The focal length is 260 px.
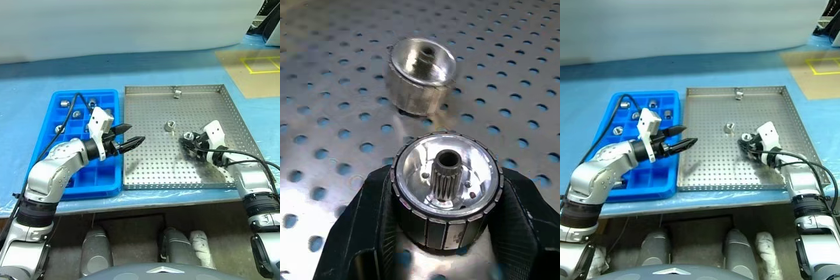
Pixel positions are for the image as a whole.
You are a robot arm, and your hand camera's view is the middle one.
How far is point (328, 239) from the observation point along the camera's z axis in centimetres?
6.2

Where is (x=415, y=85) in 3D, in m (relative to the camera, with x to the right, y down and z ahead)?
(-0.002, -0.025, 0.121)

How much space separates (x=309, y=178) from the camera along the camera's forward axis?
10.9 centimetres

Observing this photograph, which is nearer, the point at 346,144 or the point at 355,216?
the point at 355,216

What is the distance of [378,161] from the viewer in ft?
0.379

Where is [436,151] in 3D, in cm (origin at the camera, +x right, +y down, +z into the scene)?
(0.5, 0.4, 8.8)

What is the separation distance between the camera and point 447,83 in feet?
0.406

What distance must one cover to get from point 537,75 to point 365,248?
14.6cm

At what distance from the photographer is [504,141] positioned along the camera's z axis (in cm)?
12.5

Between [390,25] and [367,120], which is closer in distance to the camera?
[367,120]

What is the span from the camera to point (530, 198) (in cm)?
7.3

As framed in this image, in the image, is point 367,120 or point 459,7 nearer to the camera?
point 367,120

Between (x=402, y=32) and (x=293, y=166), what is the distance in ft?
0.407

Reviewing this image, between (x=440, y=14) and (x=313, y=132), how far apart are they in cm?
14.3

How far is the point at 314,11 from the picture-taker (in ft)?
0.684

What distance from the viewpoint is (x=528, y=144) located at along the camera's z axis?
12.4cm

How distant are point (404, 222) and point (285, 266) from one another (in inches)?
1.77
